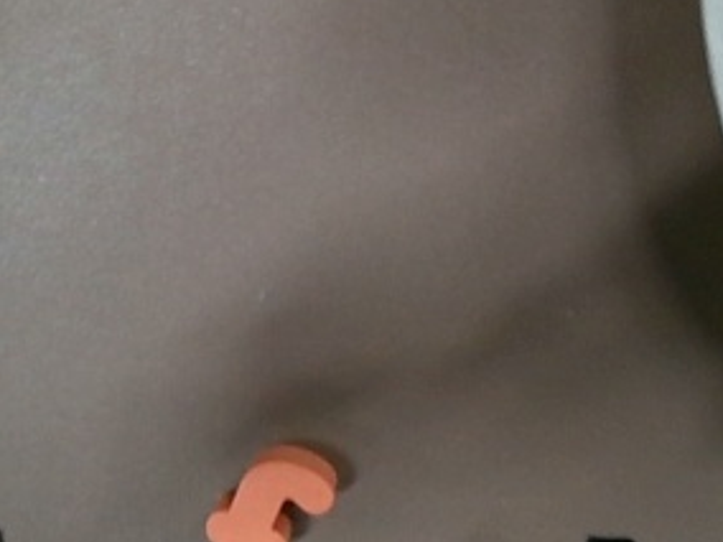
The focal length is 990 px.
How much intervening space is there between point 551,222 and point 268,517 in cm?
8.0

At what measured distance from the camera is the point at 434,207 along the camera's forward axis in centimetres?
18.8

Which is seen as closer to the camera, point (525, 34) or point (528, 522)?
point (525, 34)

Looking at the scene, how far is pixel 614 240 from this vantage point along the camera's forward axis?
186 mm

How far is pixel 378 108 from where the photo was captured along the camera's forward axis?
0.603 ft

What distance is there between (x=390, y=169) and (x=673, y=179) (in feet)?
0.173

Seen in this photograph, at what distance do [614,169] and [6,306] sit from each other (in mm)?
123

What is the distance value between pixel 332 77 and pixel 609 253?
6.2 centimetres

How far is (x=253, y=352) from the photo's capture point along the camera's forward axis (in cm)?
19.9

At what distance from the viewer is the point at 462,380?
0.196m

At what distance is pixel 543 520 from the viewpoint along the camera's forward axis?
20.3 cm

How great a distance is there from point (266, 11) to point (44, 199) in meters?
0.058

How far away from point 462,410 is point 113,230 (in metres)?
0.078

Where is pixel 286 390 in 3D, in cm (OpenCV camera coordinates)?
(-1.5, 2.4, 20.0)

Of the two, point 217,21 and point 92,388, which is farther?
point 92,388

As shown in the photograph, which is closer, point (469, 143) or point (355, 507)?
point (469, 143)

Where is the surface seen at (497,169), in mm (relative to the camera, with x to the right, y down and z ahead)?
(26, -19, 185)

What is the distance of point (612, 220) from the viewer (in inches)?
7.30

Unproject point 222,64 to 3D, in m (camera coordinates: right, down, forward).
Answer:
(-0.026, -0.039, 0.185)

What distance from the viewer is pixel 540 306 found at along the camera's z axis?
0.627 feet

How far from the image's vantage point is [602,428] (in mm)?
196
